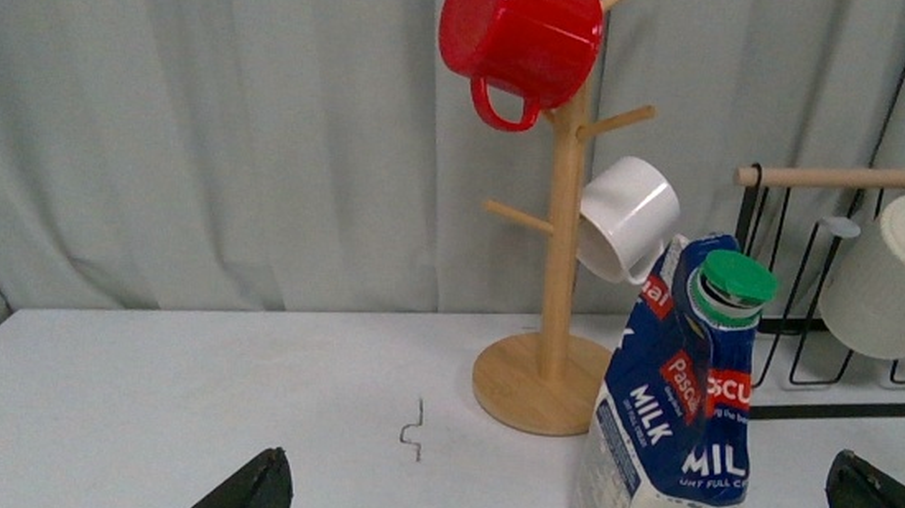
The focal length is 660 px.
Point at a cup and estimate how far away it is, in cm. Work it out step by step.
Position in the image: (631, 207)
Edges: (597, 273), (650, 166)
Size in the image = √((650 - 597)² + (273 - 166)²) = 119 px
Real size ≈ 9.2 cm
Depth = focal length × real size / size in the image = 660 × 9.2 / 119 = 51.0 cm
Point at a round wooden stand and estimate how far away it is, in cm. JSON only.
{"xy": [532, 405], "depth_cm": 50.3}
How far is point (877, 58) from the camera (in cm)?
48.8
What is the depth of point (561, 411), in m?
0.498
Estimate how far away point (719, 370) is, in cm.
27.3
